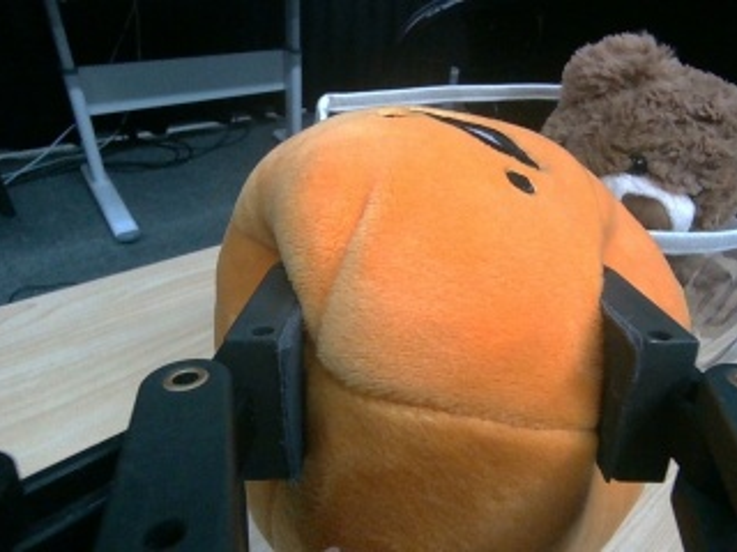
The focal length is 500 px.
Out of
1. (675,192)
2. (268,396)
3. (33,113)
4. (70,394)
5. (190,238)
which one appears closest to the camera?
(268,396)

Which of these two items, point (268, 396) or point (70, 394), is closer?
point (268, 396)

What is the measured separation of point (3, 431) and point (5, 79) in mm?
1812

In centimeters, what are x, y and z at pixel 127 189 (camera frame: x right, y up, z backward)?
(-83.1, 29.9, -176.7)

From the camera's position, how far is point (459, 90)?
1.110ft

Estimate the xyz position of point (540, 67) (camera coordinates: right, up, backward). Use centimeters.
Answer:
(41.4, 50.3, -118.4)

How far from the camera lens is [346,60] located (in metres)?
2.317

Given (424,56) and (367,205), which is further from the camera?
(424,56)

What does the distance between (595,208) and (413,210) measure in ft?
0.136

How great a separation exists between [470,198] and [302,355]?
0.038 m

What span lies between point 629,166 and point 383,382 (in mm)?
278

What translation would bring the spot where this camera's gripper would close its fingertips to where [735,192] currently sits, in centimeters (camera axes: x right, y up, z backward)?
(20.9, 5.9, -17.9)

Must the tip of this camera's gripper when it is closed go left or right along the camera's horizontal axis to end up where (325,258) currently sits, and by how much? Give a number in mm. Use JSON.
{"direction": "left", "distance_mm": 22}

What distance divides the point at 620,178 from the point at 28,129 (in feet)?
6.856

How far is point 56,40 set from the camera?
4.708ft

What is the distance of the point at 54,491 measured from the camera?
65mm

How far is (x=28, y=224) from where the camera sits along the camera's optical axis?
157.1 cm

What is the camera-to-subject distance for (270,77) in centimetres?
192.4

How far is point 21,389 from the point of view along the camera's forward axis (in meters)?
0.371

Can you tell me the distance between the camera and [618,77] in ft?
0.970

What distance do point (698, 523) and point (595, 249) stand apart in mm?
45

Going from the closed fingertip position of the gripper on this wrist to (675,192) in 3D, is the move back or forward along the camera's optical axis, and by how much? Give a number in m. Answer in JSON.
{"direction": "forward", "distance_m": 0.172}

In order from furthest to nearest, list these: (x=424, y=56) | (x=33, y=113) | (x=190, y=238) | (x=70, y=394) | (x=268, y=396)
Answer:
(x=33, y=113) > (x=190, y=238) > (x=424, y=56) > (x=70, y=394) > (x=268, y=396)

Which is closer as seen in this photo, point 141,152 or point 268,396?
point 268,396

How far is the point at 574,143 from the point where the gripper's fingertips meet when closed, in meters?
0.247

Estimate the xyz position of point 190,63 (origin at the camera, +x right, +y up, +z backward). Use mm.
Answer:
(-607, 727, -1729)

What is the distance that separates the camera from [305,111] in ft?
7.737
